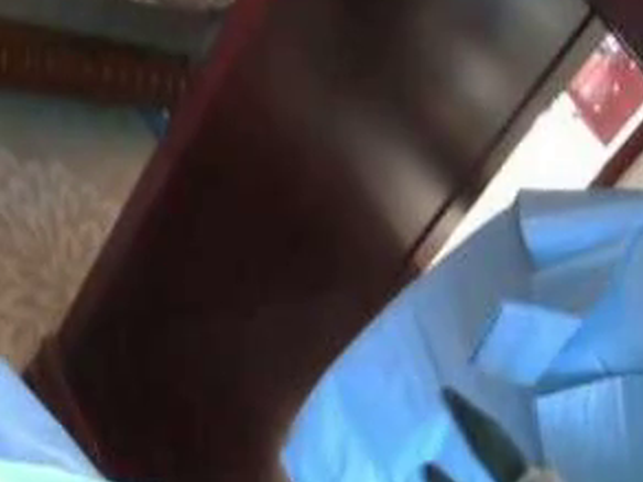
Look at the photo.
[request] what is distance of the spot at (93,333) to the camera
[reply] Roughly 80.4 centimeters.
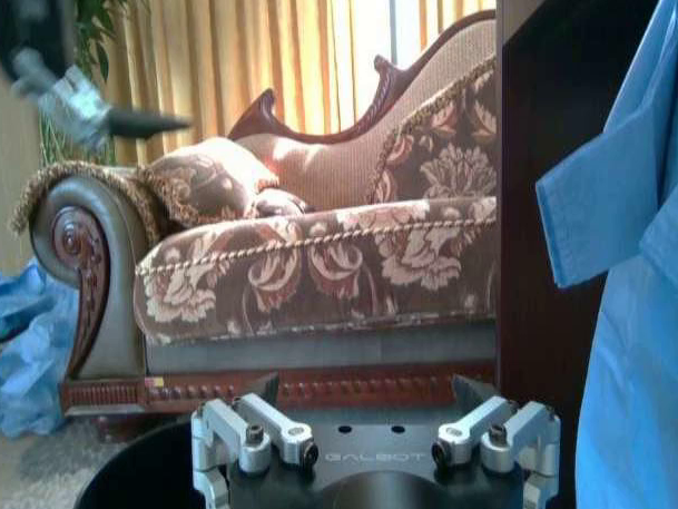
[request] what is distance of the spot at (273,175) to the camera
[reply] Roughly 172.1 centimeters.
